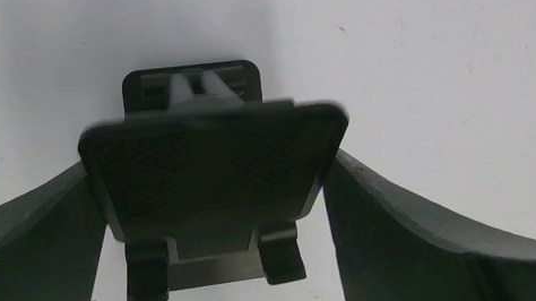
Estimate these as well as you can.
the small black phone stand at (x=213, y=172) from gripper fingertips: 1.1 inches
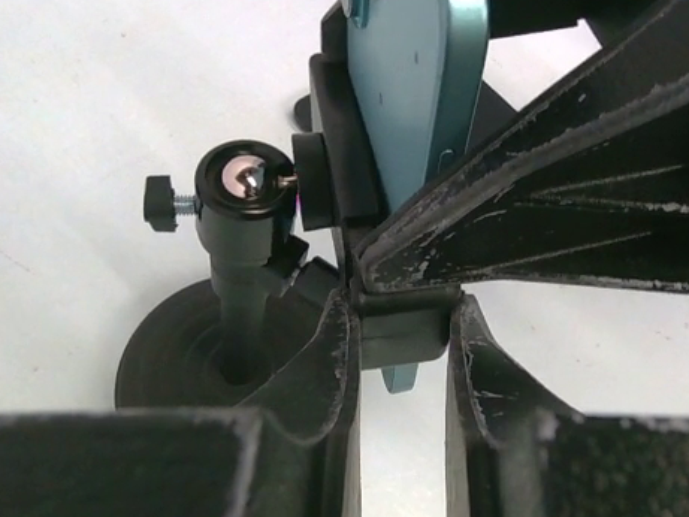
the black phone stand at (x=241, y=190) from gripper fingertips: 2.8 inches
